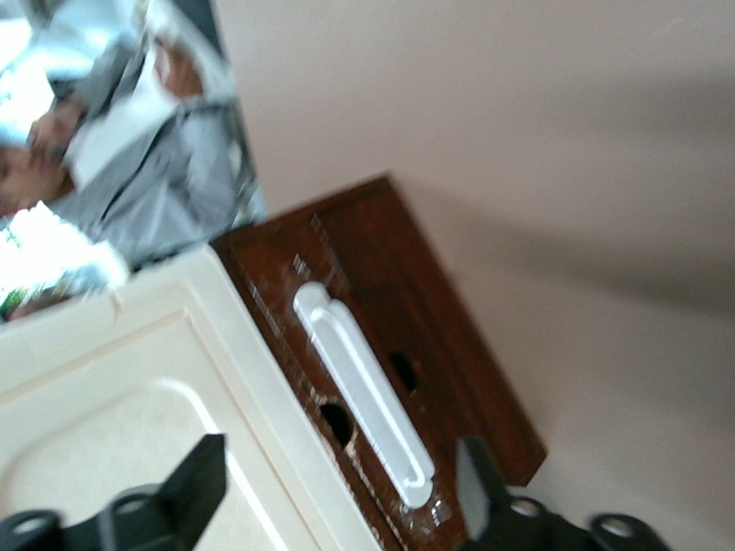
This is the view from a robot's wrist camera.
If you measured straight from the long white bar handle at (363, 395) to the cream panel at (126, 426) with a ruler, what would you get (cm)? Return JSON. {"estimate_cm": 17.1}
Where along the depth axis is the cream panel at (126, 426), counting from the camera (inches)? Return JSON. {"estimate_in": 11.3}
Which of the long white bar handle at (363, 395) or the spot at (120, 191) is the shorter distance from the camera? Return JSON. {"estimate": "long white bar handle at (363, 395)"}
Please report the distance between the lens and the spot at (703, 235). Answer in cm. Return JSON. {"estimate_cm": 30.0}
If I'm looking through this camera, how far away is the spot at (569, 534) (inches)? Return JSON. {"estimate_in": 4.1}
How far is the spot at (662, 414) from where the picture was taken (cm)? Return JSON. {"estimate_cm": 37.9}
